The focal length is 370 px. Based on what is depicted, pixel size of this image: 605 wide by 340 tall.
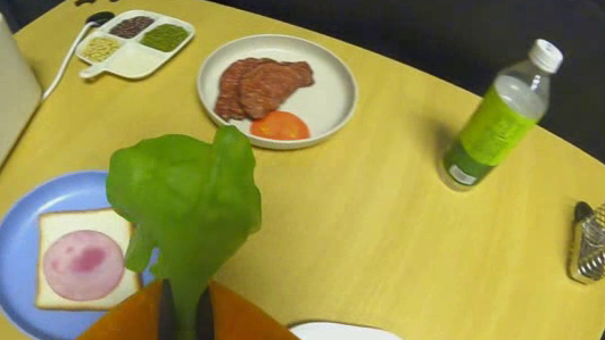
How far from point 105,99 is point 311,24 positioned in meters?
0.39

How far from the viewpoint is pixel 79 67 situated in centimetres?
45.9

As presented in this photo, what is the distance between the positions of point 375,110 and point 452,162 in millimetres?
137

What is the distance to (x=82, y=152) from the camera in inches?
14.84

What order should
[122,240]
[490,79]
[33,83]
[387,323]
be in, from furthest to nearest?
[490,79]
[33,83]
[387,323]
[122,240]

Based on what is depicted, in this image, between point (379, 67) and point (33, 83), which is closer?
point (33, 83)

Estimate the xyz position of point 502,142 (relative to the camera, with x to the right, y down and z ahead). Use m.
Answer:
(0.213, -0.025, 0.350)

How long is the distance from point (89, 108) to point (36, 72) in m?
0.15

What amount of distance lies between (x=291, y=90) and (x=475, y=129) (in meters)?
0.24

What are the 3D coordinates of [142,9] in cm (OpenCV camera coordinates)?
(-27.8, -34.0, 57.9)

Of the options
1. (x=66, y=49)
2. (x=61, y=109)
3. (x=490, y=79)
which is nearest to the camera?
(x=61, y=109)

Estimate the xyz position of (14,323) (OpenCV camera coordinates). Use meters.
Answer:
(-0.228, 0.163, 0.223)

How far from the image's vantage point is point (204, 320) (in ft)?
0.37

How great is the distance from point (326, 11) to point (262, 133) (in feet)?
1.04

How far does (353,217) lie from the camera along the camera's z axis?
15.42 inches

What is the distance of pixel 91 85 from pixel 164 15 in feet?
0.76

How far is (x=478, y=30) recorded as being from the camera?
0.51 m

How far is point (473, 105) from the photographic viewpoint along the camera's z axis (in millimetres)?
543

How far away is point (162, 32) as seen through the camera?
51.4 centimetres

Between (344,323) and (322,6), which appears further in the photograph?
(322,6)

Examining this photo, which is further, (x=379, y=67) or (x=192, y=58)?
(x=379, y=67)

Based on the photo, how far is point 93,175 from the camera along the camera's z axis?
1.081 feet

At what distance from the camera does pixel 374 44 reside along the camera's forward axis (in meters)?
0.62
